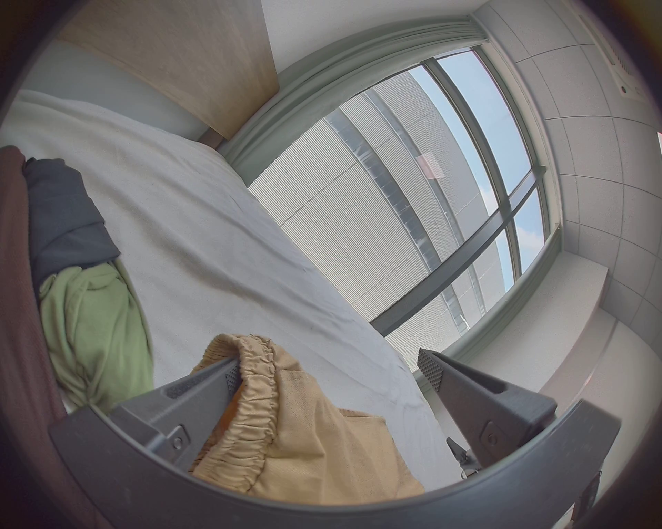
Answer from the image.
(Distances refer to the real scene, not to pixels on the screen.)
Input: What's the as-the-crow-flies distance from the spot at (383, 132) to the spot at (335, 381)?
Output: 1.290 metres
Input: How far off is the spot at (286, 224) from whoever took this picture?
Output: 1.055 metres
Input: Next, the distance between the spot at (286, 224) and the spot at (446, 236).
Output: 1.214 metres
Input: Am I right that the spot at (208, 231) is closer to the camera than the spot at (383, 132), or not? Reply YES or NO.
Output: YES
